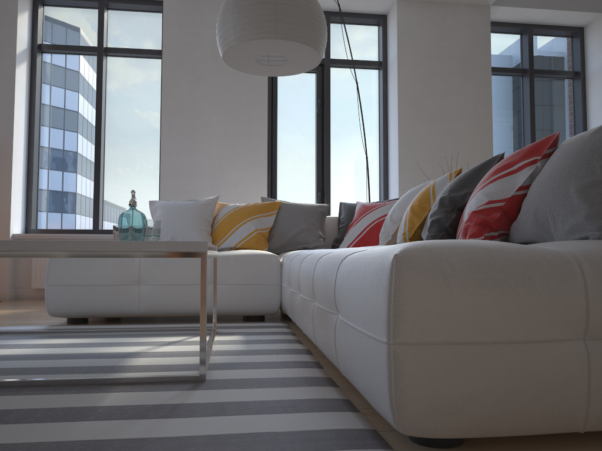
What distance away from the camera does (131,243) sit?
160 cm

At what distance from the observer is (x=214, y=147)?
4.95 m

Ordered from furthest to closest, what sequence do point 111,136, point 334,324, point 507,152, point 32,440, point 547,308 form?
point 507,152 → point 111,136 → point 334,324 → point 32,440 → point 547,308

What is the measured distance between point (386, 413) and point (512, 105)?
560 cm

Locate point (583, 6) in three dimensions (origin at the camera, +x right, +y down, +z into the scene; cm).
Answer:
(300, -233, 554)

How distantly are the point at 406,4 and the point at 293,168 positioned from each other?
6.58 ft

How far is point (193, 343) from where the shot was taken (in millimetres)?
2292

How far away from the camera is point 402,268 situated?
1.01 meters

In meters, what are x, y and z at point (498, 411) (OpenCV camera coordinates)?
(0.38, 0.36, 1.01)

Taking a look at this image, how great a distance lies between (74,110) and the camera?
17.2 ft

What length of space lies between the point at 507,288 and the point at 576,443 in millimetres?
400

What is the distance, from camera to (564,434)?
1.17 meters

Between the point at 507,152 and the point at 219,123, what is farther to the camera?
the point at 507,152

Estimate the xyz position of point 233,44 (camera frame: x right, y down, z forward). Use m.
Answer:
(-0.34, -0.91, 2.63)

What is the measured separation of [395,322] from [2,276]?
463cm

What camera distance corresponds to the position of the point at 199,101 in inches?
195

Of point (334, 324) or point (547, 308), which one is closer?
point (547, 308)

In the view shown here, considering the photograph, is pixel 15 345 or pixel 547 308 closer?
pixel 547 308

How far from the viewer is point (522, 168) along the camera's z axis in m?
1.85

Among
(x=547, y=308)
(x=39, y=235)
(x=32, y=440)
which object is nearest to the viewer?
(x=547, y=308)

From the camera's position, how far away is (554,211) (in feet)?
5.15

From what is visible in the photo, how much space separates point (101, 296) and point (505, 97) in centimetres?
486

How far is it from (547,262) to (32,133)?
5166 mm
